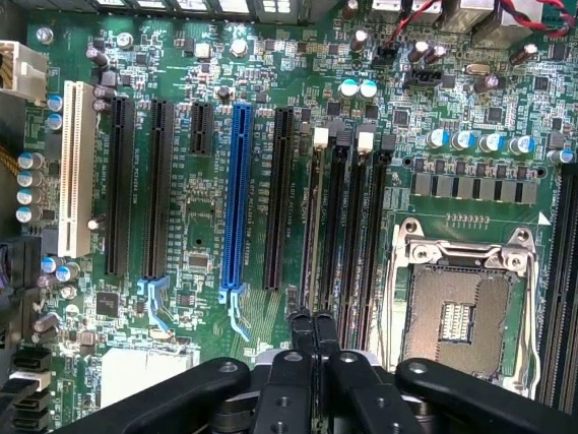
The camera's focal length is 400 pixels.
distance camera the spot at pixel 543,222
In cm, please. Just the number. 20.2
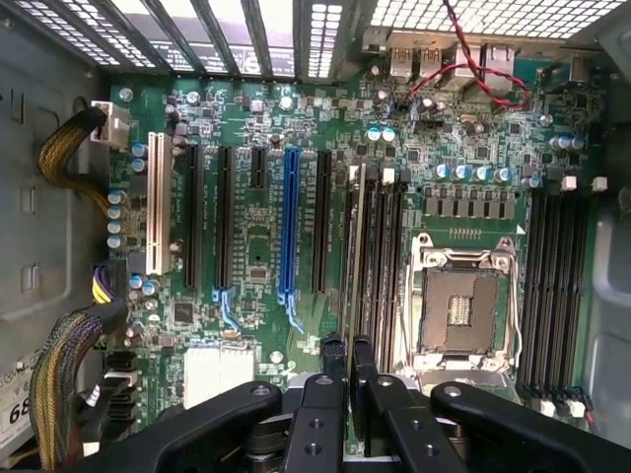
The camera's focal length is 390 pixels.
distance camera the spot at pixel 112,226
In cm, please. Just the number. 23.7
